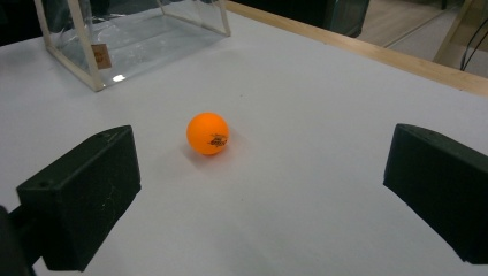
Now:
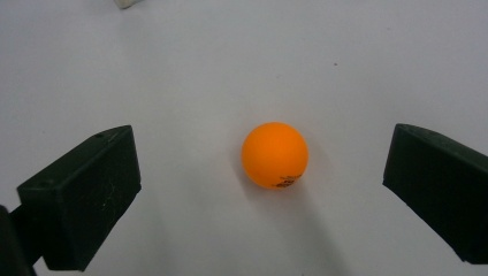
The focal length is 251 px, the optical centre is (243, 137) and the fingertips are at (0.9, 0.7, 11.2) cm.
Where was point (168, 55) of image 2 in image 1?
[131, 108]
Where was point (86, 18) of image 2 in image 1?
[69, 100]
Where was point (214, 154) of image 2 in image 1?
[170, 150]
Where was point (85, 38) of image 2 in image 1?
[68, 109]
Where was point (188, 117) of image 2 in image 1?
[148, 136]
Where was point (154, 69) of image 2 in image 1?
[122, 117]
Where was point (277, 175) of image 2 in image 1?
[208, 133]
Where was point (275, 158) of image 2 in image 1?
[206, 125]
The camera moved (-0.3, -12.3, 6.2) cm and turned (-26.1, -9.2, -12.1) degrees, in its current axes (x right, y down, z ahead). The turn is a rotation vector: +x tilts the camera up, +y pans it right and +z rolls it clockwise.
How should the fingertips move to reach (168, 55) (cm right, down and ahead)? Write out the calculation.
Match in image 1: (131, 108)
Lens distortion: small
Without the rotation = (131, 108) rotated by (26.1, 9.2, 12.1) degrees = (183, -41)
Parallax in y = -41 - 55 = -96 px
Pixels from centre = -41 - 137 = -178 px
Depth = (focal length × move down - pixels from centre × move ahead) / parallax = (251 × (-12.3) - (-178) × 6.2) / (-96) = (-3087.3 - (-1103.6)) / (-96) = -1983.7 / (-96) = 20.7 cm
Right of the camera = (x - centre x) × depth / focal length = (168 - 243) × 20.7 / 251 = -6.2 cm
Down from the camera = (y - centre y) × depth / focal length = (55 - 137) × 20.7 / 251 = -6.8 cm
From the fingertips = (right, down, depth) - fingertips = (-6.2, -6.8, 20.7) - (0.9, 0.7, 11.2) = (-7.1, -7.5, 9.5) cm
Would the fingertips close on that exact spot? no
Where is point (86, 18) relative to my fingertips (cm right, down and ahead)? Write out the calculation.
Match in image 1: (69, 100)
Lens distortion: small
Without the rotation = (69, 100) rotated by (26.1, 9.2, 12.1) degrees = (118, -63)
Parallax in y = -63 - 18 = -81 px
Pixels from centre = -63 - 137 = -200 px
Depth = (focal length × move down - pixels from centre × move ahead) / parallax = (251 × (-12.3) - (-200) × 6.2) / (-81) = (-3087.3 - (-1240)) / (-81) = -1847.3 / (-81) = 22.8 cm
Right of the camera ≈ -14.4 cm
Down from the camera ≈ -10.9 cm
From the fingertips = (right, down, depth) - fingertips = (-14.4, -10.9, 22.8) - (0.9, 0.7, 11.2) = (-15.3, -11.6, 11.6) cm
Would the fingertips close on that exact spot? no
